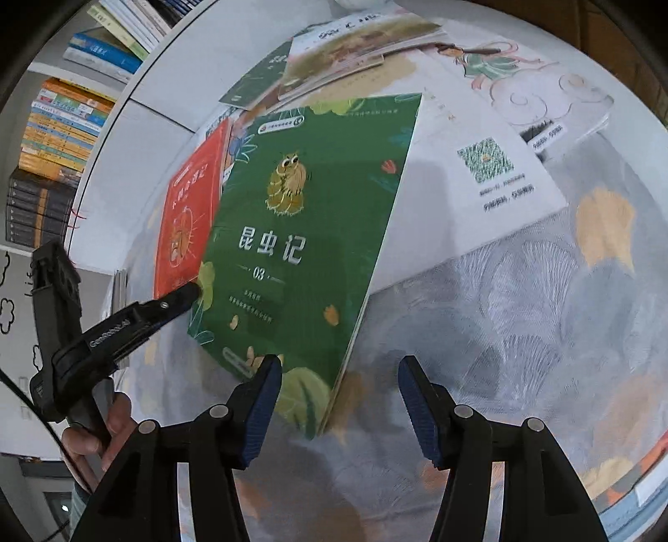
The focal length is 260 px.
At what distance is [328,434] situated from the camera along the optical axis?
0.136m

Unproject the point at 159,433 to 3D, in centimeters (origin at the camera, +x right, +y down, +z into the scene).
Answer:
(-6.0, 4.7, 6.2)

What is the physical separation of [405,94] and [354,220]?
102mm

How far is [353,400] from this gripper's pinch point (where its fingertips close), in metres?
0.023

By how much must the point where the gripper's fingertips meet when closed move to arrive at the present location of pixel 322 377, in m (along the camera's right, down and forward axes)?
(-0.009, 0.009, 0.007)

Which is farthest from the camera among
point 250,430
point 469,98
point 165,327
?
point 165,327

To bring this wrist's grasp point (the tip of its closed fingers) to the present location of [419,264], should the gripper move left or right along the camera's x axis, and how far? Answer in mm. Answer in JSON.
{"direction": "right", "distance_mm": 40}

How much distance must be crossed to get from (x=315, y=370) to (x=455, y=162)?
0.455 feet

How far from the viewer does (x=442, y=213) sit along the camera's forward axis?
118mm

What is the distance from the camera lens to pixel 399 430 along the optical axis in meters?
0.117

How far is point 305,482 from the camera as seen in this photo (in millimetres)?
139

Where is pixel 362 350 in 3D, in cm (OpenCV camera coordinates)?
(1.4, 3.0, 13.4)

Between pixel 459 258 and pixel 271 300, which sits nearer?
pixel 459 258

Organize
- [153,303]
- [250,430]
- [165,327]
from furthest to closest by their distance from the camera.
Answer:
[165,327]
[153,303]
[250,430]

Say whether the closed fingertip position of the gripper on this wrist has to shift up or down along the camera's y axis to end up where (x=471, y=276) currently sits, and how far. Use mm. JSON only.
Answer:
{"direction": "up", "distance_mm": 45}

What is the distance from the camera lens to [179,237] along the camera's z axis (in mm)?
253

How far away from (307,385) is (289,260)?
75mm

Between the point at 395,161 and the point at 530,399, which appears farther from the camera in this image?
the point at 395,161

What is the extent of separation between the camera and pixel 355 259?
0.132 meters

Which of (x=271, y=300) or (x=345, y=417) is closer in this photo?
(x=345, y=417)

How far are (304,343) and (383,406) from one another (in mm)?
56

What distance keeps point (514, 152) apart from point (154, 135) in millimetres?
543

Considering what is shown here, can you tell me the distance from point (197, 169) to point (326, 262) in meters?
0.254

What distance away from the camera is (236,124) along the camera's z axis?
0.248m

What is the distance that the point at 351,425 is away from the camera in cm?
13.0

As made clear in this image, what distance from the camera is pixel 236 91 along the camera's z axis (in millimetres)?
273

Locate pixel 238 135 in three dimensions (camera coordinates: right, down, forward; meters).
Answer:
(-0.111, -0.179, 0.235)
